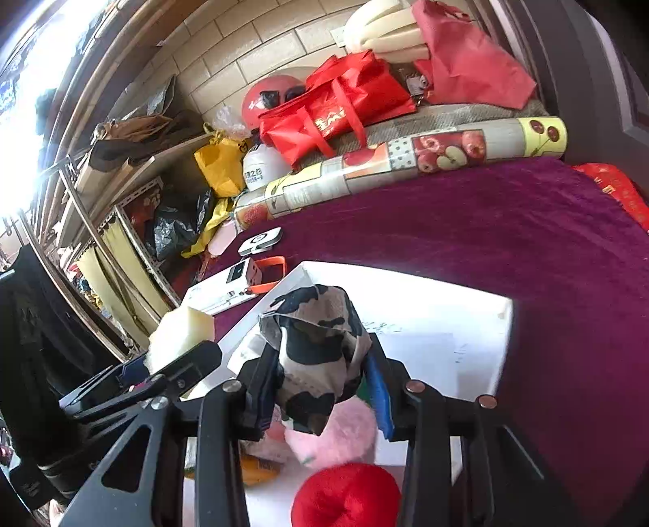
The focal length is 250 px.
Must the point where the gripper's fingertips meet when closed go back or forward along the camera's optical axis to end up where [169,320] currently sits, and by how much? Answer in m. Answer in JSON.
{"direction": "forward", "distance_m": 0.026}

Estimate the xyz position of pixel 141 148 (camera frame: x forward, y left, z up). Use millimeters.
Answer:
(582, 591, 413)

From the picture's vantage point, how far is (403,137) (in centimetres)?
45.6

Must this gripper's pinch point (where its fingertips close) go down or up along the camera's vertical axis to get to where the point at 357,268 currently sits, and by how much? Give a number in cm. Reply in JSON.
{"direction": "up", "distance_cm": 4.3}

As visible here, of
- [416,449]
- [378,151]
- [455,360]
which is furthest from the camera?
[378,151]

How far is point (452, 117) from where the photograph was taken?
0.44 m

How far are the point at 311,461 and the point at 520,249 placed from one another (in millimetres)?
297

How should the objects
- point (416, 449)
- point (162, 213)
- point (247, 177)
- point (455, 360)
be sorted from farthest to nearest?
point (162, 213)
point (247, 177)
point (455, 360)
point (416, 449)

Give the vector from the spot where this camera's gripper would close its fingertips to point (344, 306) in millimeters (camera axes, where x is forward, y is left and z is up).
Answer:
(-24, -8, 23)

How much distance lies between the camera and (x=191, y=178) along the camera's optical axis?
978 millimetres

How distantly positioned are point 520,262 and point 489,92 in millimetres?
451

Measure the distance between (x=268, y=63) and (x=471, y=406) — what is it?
109.7cm

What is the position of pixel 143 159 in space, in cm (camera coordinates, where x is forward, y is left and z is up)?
(57.5, 56.3, 36.2)

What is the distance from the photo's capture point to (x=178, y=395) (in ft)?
0.34

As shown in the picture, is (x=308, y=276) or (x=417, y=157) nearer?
(x=308, y=276)

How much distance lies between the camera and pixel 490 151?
382 millimetres

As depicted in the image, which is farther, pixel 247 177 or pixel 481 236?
pixel 247 177

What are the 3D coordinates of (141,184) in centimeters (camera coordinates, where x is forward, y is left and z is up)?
(82.6, 78.5, 39.2)

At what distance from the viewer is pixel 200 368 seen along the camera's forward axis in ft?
0.41

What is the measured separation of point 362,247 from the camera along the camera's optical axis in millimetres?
362

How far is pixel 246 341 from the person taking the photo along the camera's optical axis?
240 millimetres

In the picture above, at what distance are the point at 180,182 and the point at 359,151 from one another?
90.0cm

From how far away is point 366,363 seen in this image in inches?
3.76

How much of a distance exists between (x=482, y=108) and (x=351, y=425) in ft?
2.13

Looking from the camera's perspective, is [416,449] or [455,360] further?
[455,360]

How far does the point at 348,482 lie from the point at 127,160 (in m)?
0.86

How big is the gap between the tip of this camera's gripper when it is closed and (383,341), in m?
0.11
